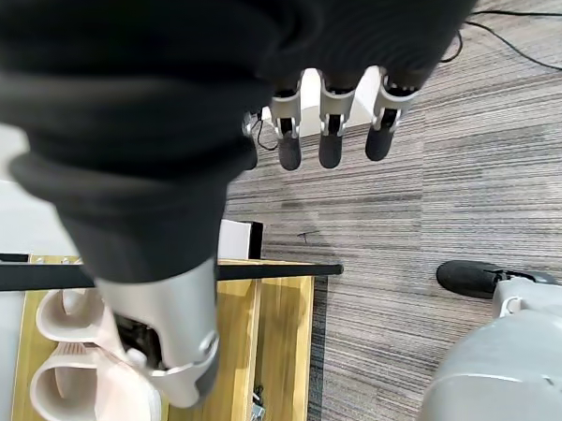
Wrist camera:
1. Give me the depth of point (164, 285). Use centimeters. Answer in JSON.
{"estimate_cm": 5.3}
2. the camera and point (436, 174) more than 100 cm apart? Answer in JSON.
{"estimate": false}
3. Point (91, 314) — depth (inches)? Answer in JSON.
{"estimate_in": 15.8}
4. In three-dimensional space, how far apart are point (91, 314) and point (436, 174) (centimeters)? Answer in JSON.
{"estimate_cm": 68.8}
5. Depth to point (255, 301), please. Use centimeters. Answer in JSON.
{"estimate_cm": 51.8}
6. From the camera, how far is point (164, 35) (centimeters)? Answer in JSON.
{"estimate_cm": 3.9}
